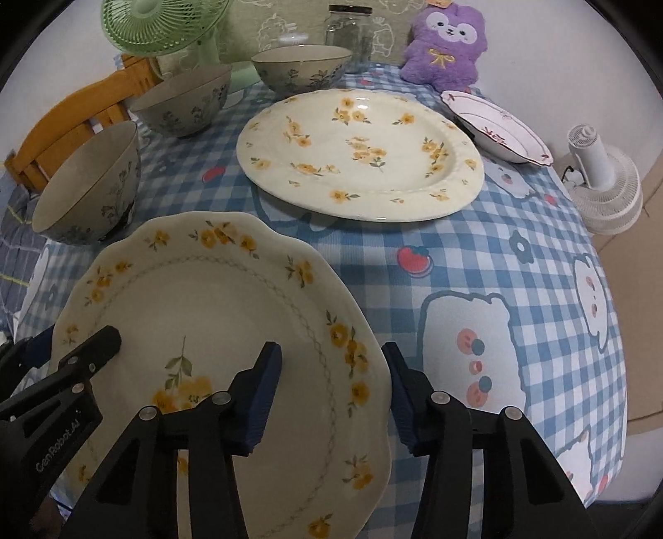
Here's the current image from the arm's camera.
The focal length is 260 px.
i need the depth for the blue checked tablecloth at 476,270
16.1 centimetres.
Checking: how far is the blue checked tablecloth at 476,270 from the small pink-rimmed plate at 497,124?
30.3 centimetres.
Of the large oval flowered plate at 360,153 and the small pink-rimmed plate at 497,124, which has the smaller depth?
The large oval flowered plate.
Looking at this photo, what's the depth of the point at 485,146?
22.7 centimetres.
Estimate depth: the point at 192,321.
13.3 centimetres.
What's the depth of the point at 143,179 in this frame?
20.3 centimetres.
